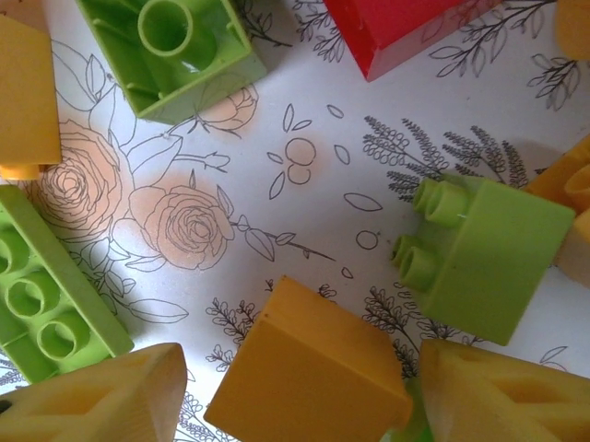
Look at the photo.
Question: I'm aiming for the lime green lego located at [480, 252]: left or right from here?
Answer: Right, I think.

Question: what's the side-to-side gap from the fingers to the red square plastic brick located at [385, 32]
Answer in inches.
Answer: Looks like 0.6 in right.

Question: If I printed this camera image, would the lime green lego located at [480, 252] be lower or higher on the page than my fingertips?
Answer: The lime green lego located at [480, 252] is higher in the camera image.

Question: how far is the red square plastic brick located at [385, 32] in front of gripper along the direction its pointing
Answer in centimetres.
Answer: Roughly 0.8 cm ahead of the tips.

